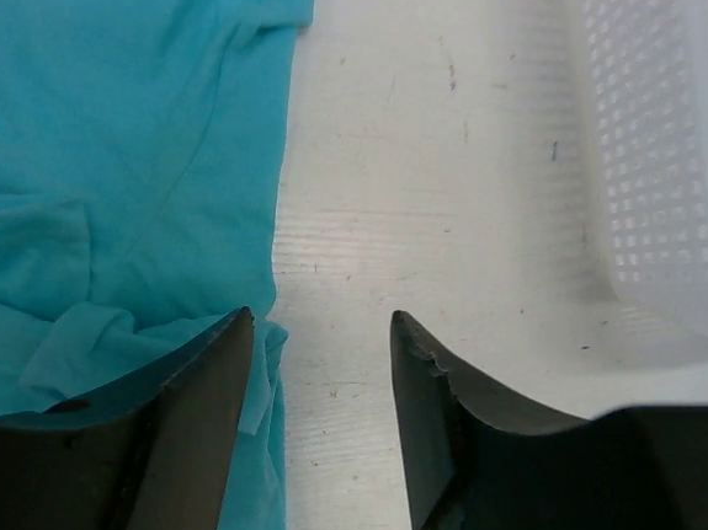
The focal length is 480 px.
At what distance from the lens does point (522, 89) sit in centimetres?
30.7

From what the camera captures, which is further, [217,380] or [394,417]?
[394,417]

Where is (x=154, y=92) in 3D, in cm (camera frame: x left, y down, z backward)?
(9.9, -8.6, -23.6)

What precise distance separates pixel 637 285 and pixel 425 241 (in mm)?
125

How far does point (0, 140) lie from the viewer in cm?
21.5

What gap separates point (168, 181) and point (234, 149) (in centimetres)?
3.7

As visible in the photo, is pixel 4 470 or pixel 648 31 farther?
pixel 648 31

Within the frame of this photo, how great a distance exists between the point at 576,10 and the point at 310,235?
231mm

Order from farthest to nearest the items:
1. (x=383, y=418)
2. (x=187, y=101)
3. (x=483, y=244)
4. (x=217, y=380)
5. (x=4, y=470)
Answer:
(x=483, y=244), (x=383, y=418), (x=187, y=101), (x=217, y=380), (x=4, y=470)

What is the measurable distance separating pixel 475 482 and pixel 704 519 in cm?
3.8

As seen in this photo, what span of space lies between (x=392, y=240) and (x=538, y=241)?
3.84 inches

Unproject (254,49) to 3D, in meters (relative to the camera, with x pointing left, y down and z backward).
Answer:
(0.052, -0.112, -0.249)

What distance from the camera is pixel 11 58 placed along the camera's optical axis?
21.7 cm

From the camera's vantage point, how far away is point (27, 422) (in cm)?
6.3

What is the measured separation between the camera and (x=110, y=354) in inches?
7.57

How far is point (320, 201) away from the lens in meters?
0.266

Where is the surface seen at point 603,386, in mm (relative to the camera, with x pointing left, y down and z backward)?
(-160, 78, -311)

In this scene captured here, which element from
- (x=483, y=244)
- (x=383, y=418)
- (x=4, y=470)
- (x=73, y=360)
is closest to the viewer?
(x=4, y=470)

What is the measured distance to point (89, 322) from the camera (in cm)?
19.1

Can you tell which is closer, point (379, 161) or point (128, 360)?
point (128, 360)

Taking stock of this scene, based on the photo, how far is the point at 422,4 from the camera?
0.290 m

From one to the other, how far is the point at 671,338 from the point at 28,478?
37.6cm

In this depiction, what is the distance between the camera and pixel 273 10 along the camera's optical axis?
9.79 inches
